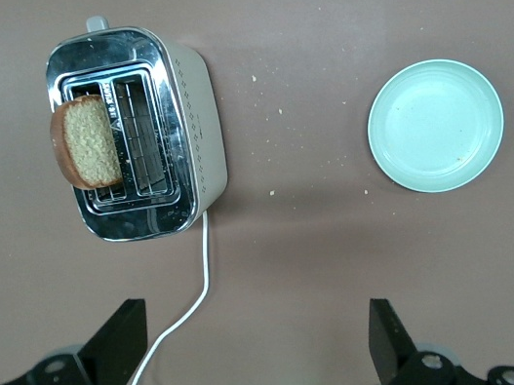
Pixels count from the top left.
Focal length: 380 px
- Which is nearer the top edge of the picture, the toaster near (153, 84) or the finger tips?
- The toaster near (153, 84) is closer to the top edge than the finger tips.
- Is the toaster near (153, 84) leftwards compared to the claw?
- Yep.
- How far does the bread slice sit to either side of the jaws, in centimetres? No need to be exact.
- Roughly 21 centimeters left.
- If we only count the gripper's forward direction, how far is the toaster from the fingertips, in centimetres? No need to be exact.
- 27 centimeters forward.
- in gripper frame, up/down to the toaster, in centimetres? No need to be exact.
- It's 13 centimeters up.
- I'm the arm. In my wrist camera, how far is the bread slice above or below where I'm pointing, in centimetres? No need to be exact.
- 5 centimeters up in the wrist view.
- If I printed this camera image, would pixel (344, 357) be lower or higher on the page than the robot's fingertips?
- In the camera image, pixel (344, 357) appears lower than the robot's fingertips.
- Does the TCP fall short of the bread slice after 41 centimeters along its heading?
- Nope.
